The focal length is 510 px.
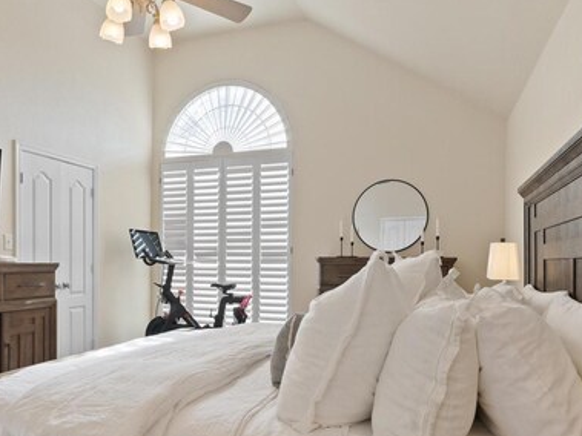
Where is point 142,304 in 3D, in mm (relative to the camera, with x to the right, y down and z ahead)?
(-1671, 972, 5514)

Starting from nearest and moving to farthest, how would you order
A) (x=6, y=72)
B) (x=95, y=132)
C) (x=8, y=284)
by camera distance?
(x=8, y=284)
(x=6, y=72)
(x=95, y=132)

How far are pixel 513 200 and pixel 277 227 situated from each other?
7.17ft

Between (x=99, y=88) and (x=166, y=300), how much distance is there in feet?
7.17

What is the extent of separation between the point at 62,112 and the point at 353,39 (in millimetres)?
2804

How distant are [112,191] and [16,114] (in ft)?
4.42

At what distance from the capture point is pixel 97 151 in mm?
4906

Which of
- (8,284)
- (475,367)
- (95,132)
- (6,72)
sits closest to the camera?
(475,367)

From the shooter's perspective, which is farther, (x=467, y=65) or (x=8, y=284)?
(x=467, y=65)

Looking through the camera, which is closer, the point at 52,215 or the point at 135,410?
the point at 135,410

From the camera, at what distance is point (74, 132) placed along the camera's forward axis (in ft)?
15.1

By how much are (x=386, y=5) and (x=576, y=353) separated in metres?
3.09

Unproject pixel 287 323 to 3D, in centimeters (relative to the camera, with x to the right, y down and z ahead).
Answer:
(-2, 38, 181)

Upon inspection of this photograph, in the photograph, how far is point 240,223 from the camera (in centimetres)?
552

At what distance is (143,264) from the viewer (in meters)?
5.60

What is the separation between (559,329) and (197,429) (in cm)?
111

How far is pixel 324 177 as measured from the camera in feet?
17.3

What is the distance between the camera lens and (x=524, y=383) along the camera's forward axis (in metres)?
1.30

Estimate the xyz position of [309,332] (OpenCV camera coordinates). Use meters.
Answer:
(0.05, 0.34, 1.50)

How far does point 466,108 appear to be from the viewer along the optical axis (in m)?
4.96

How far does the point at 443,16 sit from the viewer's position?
3522 mm

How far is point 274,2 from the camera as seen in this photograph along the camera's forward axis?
16.6ft
